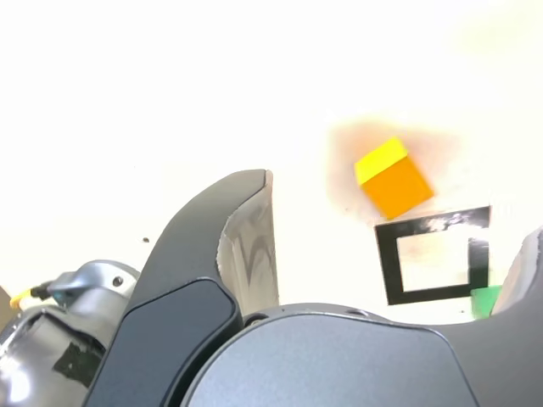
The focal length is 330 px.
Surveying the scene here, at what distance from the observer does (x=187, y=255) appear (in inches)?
3.25

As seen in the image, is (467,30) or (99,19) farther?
(99,19)

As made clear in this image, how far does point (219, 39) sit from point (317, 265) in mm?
226

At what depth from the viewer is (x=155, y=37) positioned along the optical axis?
0.249 metres

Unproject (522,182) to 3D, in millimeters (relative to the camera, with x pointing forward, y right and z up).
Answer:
(268, 207, 17)

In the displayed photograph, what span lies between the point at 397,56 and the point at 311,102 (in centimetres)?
6.8

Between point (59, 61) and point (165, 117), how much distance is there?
0.309 feet

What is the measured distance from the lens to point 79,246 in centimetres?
37.1

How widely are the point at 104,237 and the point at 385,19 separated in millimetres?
334

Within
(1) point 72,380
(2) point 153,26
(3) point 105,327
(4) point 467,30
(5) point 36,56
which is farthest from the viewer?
(3) point 105,327

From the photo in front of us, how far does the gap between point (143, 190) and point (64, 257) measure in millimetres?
152

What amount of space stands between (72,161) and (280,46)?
223mm

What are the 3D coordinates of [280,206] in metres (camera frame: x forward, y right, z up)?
(0.310, 0.011, -0.002)

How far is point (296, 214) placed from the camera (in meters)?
0.312

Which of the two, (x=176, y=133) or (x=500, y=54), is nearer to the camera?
(x=500, y=54)

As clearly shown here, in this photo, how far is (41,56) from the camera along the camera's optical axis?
0.268 meters

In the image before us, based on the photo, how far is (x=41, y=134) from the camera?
30.4 centimetres

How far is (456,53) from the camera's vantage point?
0.749 ft

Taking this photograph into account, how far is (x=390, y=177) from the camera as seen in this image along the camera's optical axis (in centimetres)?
23.9

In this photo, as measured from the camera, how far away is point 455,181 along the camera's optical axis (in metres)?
0.275

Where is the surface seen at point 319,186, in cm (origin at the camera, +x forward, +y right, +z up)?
(29.4, 4.5, 1.6)

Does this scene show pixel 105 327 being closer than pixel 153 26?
No

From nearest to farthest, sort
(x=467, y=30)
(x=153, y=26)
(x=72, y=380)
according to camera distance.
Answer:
(x=467, y=30)
(x=153, y=26)
(x=72, y=380)
